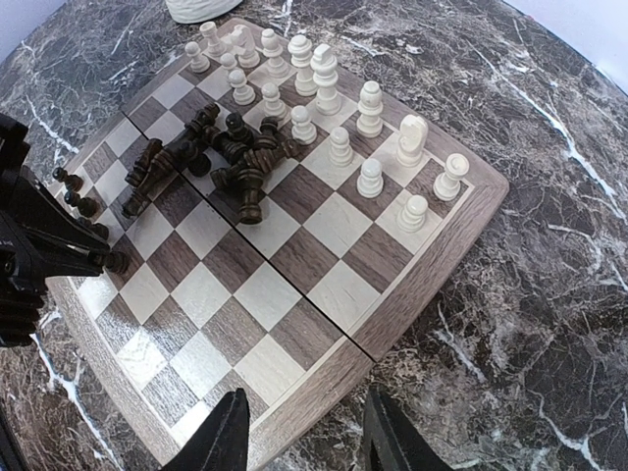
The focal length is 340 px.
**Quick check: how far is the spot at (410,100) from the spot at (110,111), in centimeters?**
~29 centimeters

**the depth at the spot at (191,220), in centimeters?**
~21 centimeters

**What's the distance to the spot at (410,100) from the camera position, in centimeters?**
~25 centimeters

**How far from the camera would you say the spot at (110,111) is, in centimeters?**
~30 centimeters

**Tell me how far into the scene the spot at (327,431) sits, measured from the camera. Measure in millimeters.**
~184 millimeters

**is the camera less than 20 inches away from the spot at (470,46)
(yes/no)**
yes

